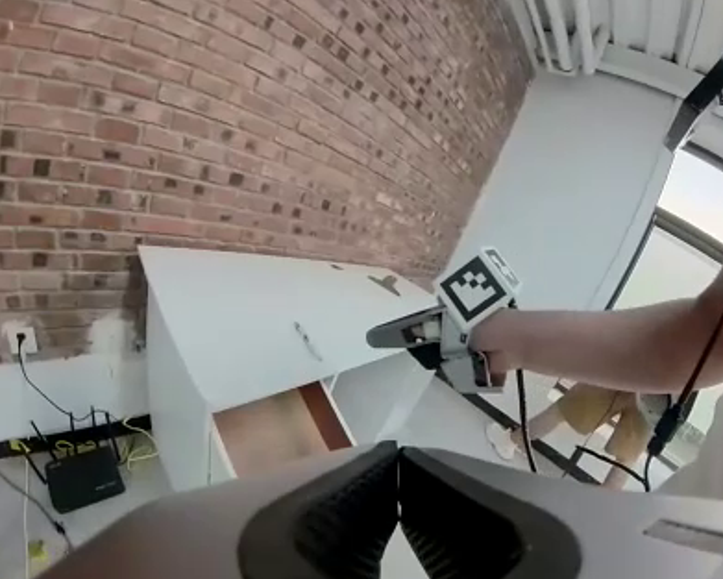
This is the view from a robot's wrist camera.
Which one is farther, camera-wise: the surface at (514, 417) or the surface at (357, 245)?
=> the surface at (514, 417)
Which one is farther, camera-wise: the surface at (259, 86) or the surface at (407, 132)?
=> the surface at (407, 132)
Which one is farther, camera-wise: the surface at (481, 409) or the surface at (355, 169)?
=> the surface at (481, 409)
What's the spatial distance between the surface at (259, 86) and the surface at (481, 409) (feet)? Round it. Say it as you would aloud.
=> eight feet
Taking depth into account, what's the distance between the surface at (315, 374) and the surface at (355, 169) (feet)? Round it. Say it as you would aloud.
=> three feet
